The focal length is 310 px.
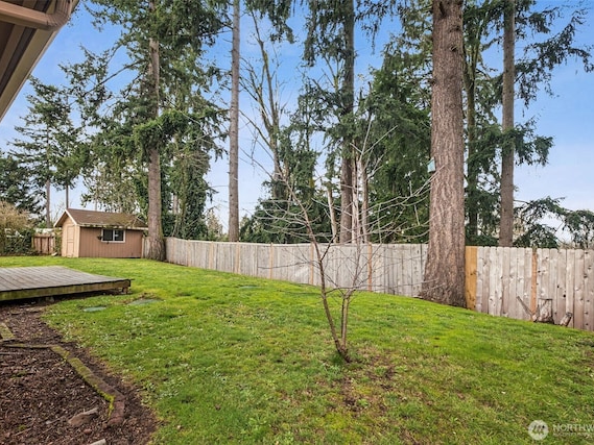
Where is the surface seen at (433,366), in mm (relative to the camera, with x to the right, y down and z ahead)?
(1303, 1380, 3027)

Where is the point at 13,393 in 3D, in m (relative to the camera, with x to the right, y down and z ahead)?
(-2.45, 1.48, 2.65)

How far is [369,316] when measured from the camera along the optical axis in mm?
4839

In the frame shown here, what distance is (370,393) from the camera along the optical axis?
8.39 feet

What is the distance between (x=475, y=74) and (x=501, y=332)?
10981 millimetres

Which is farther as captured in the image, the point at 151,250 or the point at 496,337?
the point at 151,250

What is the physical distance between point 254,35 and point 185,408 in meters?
12.8

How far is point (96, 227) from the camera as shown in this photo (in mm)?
18243

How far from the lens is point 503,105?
30.5 ft

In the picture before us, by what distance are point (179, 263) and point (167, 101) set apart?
28.5 feet

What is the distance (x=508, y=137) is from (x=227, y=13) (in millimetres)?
11777

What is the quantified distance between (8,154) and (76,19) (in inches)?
932

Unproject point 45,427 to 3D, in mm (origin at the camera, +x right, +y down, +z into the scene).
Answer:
(-1811, 1479, 2208)

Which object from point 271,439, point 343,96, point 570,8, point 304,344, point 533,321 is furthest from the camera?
point 343,96

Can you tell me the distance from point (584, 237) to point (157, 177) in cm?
1715

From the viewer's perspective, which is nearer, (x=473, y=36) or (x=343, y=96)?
(x=473, y=36)

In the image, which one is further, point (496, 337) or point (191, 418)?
point (496, 337)

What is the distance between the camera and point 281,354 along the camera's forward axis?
130 inches

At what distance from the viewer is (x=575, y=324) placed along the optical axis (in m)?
4.84

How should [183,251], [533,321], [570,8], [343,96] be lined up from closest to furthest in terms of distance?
[533,321] < [570,8] < [343,96] < [183,251]

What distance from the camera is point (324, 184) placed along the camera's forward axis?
12.5 m

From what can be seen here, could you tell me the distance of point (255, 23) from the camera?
1292cm

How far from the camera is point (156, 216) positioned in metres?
16.5
